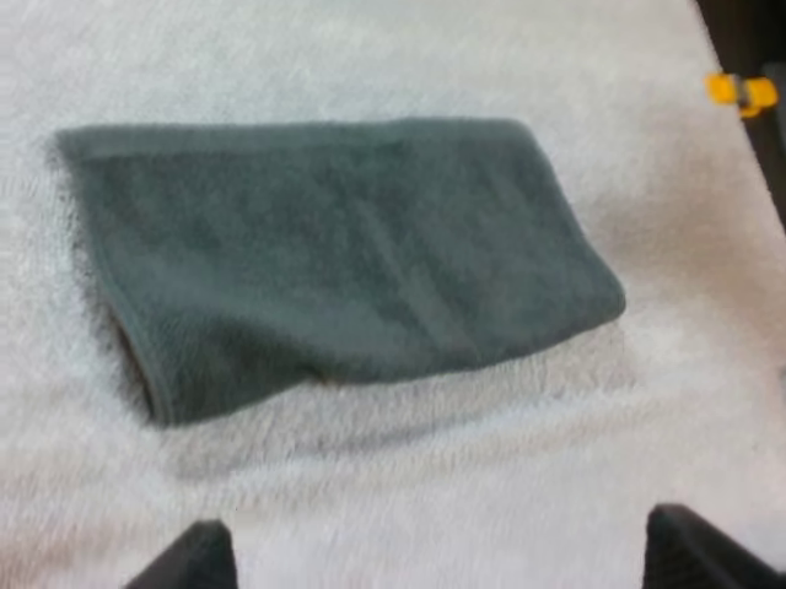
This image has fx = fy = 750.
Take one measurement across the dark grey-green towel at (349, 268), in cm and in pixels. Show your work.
Real size ≈ 12.7 cm
Edges: (323, 124), (371, 382)
Size in pixels = √((371 − 323)² + (382 − 124)²) = 262 px
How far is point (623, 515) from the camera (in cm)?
40.5
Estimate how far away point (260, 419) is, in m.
0.307
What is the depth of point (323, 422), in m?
0.322
